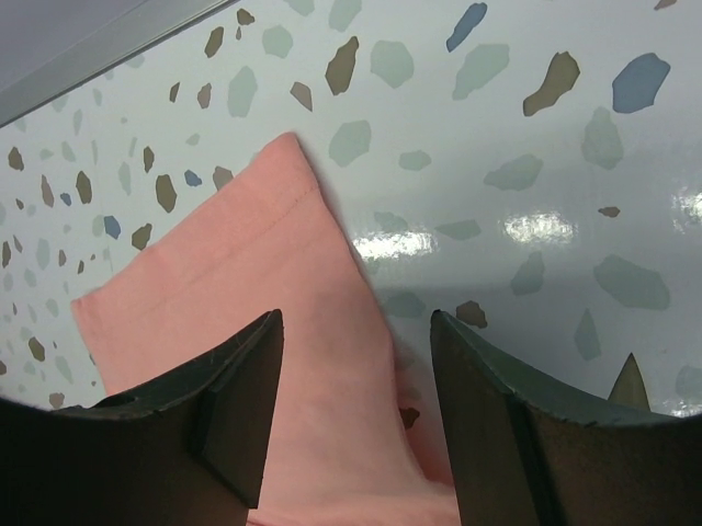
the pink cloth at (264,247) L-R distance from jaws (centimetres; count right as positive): -4
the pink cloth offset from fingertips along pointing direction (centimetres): 4
